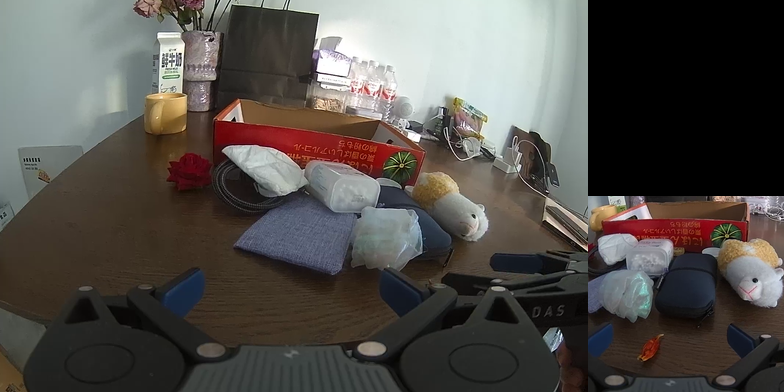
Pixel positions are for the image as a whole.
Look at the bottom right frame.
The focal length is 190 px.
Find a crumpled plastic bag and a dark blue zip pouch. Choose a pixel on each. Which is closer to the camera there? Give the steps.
Crumpled plastic bag: pixel (627, 293), depth ≈ 19.9 cm
Dark blue zip pouch: pixel (688, 285), depth ≈ 23.1 cm
Compare the depths: 19.9 < 23.1
Closer to the camera: crumpled plastic bag
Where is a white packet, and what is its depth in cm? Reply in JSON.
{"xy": [616, 247], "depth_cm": 35.2}
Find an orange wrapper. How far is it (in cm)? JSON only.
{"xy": [650, 347], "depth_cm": 18.2}
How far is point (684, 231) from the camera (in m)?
0.36
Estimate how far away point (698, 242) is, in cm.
36.2
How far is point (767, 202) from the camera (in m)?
0.62
